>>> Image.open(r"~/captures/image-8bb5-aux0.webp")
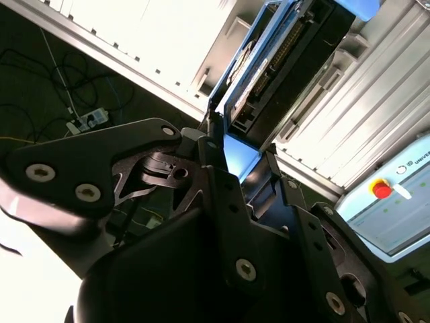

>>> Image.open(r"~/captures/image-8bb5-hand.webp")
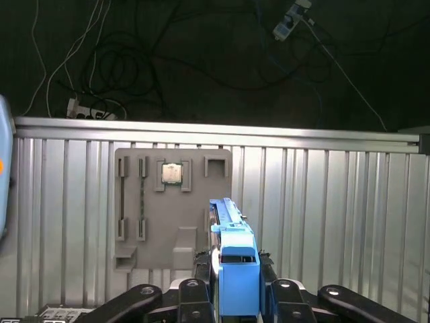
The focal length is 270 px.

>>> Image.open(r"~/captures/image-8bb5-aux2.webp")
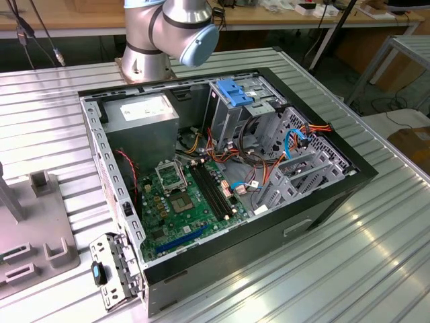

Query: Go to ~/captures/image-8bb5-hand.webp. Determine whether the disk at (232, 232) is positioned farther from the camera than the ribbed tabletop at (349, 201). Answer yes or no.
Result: No
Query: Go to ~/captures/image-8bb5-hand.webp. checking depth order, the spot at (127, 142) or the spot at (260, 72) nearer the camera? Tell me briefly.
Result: The spot at (127, 142), it seems.
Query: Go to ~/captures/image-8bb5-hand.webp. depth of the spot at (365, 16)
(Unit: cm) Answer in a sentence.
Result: The camera is 132.9 cm from the spot at (365, 16).
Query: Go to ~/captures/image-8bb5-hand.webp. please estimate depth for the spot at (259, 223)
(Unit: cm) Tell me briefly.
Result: 49.4 cm or so.
